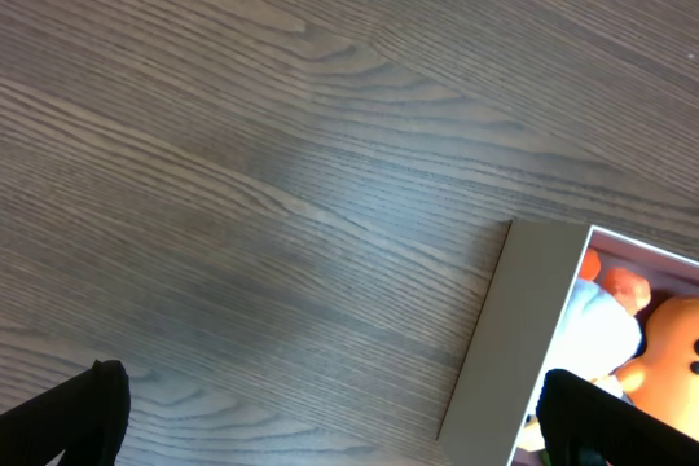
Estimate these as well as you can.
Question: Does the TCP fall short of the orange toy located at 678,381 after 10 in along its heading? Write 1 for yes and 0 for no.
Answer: 0

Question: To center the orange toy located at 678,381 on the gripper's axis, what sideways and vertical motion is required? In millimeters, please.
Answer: 247 mm right, 155 mm down.

